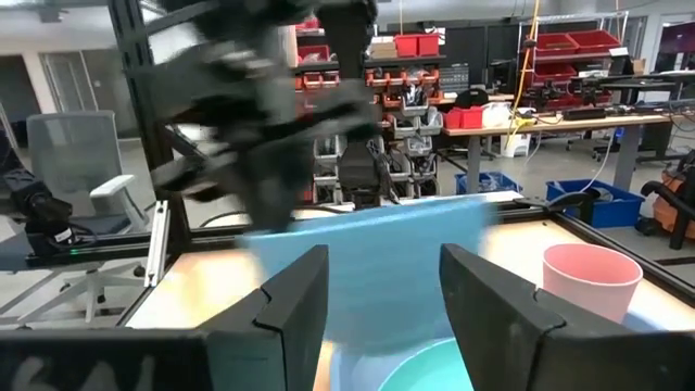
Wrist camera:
From the camera's viewpoint, the farther of the point at (79, 122) and the point at (530, 253) is the point at (79, 122).
Relative to the camera, the point at (653, 34) sits at a depth of 3.60 metres.
As the crow flies, the point at (36, 58) to the point at (530, 253) is 5.37 metres.
Of the point at (215, 92) and the point at (36, 58), the camera is farther from the point at (36, 58).
